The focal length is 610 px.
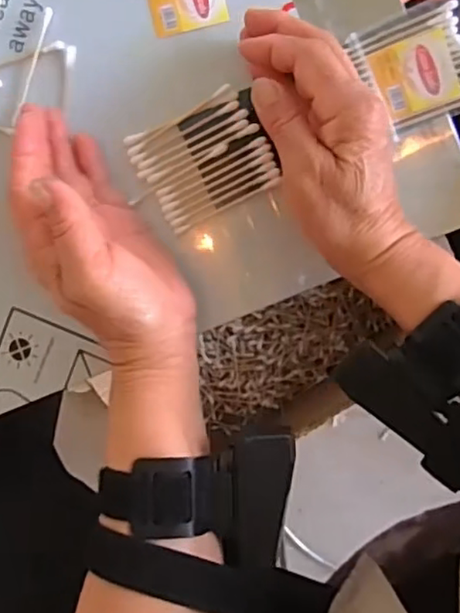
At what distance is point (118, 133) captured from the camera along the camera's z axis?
356 millimetres

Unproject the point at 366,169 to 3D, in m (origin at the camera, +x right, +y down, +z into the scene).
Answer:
(0.065, -0.065, 0.285)

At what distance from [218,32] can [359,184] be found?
5.48 inches

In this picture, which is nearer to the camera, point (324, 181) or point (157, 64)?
point (324, 181)

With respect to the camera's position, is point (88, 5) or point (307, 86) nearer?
point (307, 86)

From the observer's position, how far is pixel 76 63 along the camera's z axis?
0.351 meters

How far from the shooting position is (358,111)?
281mm

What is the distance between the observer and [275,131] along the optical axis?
297mm

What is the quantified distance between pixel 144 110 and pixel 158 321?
135mm

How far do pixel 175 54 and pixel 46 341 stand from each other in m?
0.195

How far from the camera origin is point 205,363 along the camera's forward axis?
803 mm

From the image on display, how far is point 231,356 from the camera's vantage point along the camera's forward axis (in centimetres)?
79.4

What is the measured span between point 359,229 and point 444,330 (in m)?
0.060

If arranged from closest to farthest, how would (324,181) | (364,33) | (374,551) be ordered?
1. (324,181)
2. (364,33)
3. (374,551)

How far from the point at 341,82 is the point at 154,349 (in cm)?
16.0

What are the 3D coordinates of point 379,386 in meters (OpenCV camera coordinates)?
(0.077, 0.039, 0.325)

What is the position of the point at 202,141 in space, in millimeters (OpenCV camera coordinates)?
(-17, -100, 358)

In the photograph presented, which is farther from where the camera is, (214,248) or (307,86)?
(214,248)

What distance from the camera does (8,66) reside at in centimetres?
35.5

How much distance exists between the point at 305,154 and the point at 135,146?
12.0cm

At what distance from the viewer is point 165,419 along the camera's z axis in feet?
1.028

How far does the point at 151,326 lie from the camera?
12.06 inches

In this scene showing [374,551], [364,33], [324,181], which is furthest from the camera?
[374,551]
